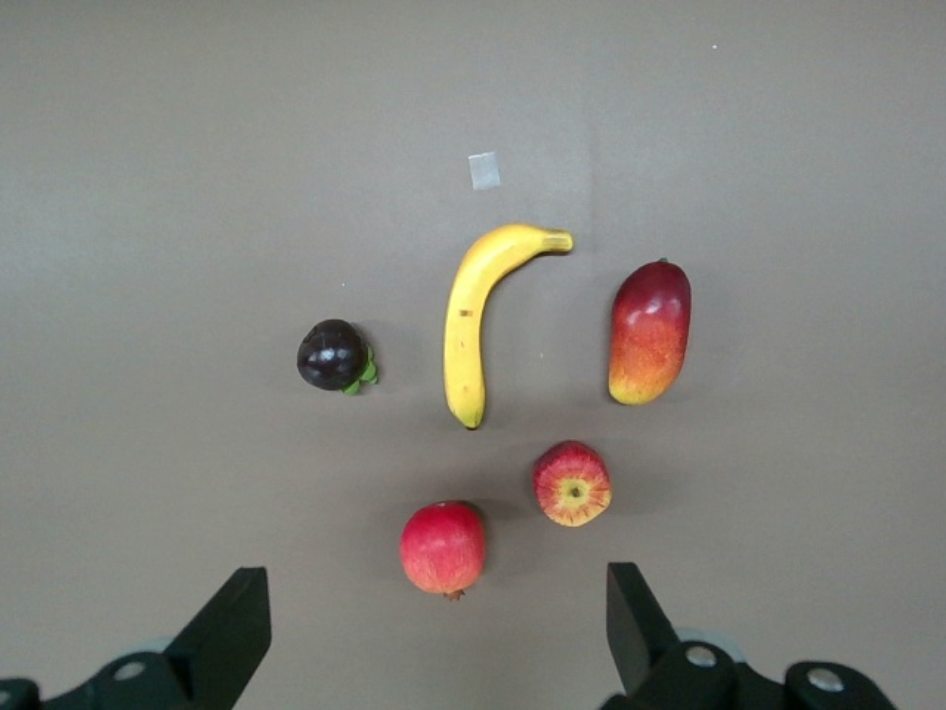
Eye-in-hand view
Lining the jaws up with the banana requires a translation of 3.7 cm right and 13.1 cm up.
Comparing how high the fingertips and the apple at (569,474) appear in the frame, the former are lower.
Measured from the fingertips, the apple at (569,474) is 32.5 cm away.
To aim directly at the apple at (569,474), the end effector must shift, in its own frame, down.
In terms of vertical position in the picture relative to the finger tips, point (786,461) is further up.
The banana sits 47.7 cm from the camera.
